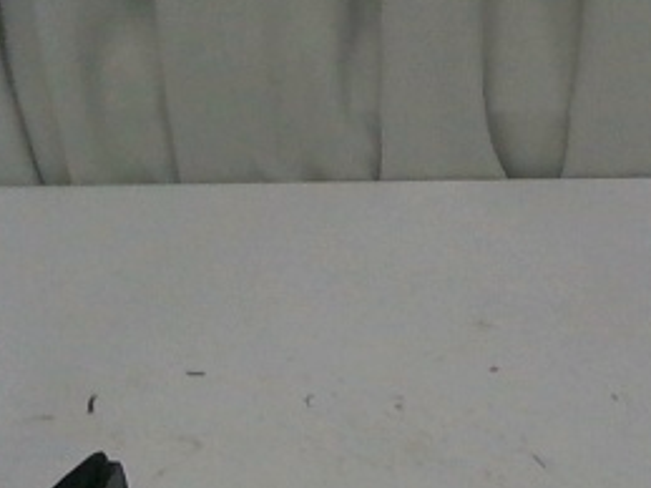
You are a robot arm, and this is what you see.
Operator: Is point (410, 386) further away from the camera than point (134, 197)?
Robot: no
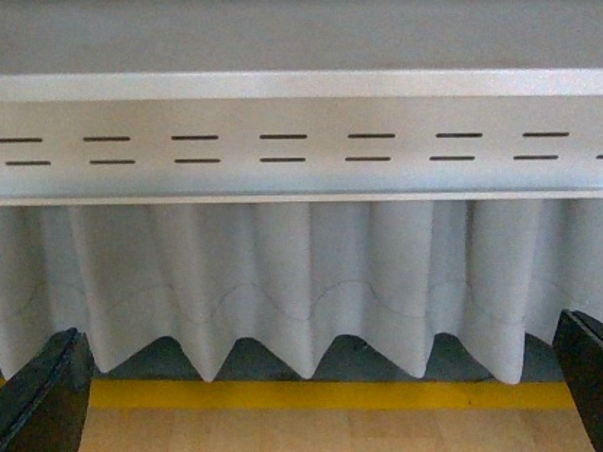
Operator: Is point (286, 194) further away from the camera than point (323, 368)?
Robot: no
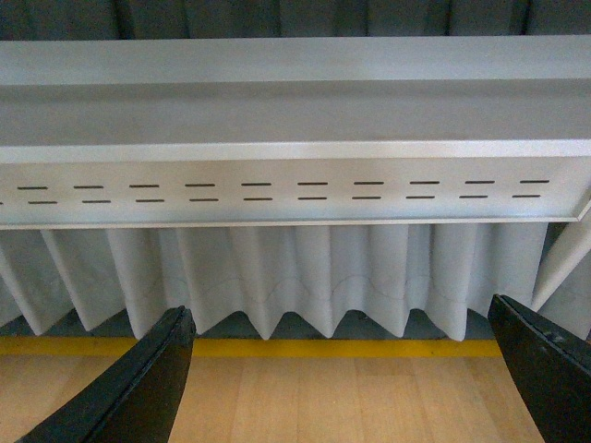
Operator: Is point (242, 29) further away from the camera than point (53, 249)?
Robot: no
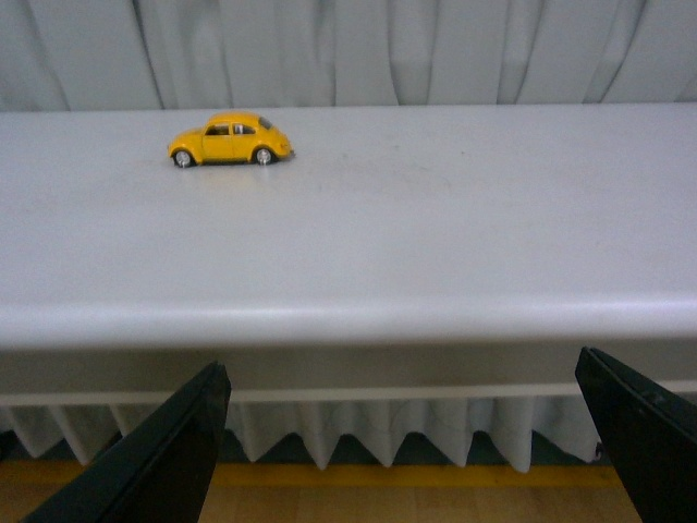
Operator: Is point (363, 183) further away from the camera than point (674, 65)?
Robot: no
